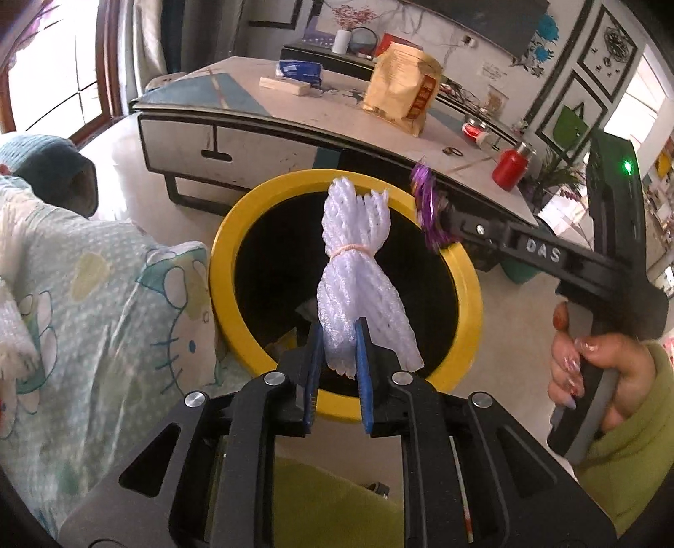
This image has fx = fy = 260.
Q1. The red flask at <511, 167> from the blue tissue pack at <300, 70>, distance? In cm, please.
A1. 75.4

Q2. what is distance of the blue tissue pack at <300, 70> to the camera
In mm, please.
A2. 688

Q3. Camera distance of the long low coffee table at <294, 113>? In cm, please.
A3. 56.4

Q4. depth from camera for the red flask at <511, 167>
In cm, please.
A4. 61.9

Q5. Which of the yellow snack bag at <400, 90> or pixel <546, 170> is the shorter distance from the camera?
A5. yellow snack bag at <400, 90>

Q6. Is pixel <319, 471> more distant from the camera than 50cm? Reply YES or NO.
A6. NO

